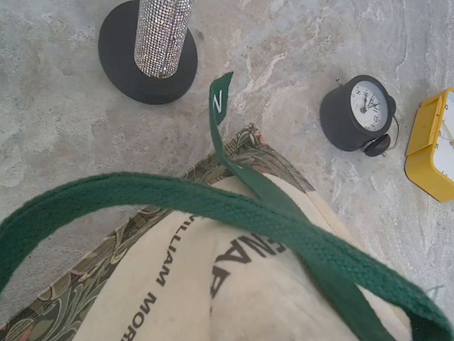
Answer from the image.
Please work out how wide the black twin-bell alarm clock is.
95 mm.
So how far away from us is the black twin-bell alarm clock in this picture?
412 mm.
